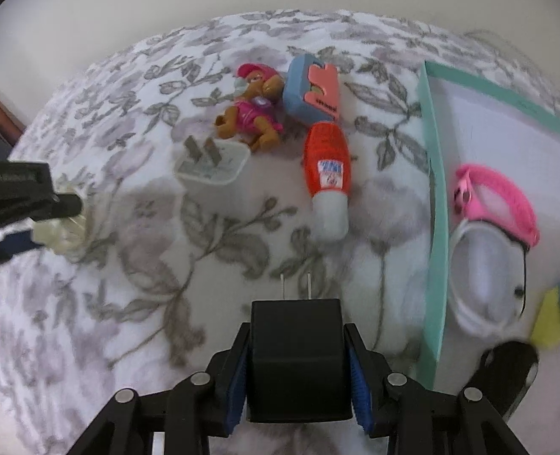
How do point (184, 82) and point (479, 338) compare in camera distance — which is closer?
point (479, 338)

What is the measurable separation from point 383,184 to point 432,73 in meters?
0.13

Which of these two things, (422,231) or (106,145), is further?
(106,145)

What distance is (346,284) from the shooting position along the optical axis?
0.428 feet

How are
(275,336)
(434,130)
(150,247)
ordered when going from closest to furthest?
(275,336)
(434,130)
(150,247)

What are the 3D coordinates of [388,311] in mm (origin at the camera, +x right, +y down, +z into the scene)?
(56, 42, 121)

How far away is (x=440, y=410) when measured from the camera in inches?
2.11

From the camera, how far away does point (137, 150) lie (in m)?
0.21

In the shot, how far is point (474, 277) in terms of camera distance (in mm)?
115

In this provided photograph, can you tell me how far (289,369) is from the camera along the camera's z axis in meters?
0.09

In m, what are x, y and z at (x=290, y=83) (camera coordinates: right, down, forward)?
(0.006, -0.101, 0.163)

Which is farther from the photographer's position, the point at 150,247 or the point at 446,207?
the point at 150,247

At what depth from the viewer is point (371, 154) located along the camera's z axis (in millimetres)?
163

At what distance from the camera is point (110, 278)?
0.16 metres

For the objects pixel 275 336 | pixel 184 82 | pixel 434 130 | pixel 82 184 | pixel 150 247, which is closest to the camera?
pixel 275 336

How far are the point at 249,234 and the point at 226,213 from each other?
1.9cm

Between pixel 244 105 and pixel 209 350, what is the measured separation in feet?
0.53

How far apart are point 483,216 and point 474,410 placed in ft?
0.34

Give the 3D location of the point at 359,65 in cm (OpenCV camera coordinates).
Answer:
(7.2, -15.9, 20.7)

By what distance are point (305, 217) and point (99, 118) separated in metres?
0.32

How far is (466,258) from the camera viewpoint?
0.12m

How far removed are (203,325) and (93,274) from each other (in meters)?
0.11

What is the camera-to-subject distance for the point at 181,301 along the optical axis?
142 millimetres
